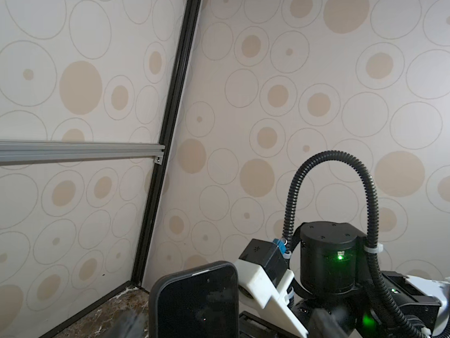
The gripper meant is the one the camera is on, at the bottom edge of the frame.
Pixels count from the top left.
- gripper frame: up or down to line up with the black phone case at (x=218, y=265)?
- Down.
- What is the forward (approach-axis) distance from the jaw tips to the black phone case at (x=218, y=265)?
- About 96 millimetres.
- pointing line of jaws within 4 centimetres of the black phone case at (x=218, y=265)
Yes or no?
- No.
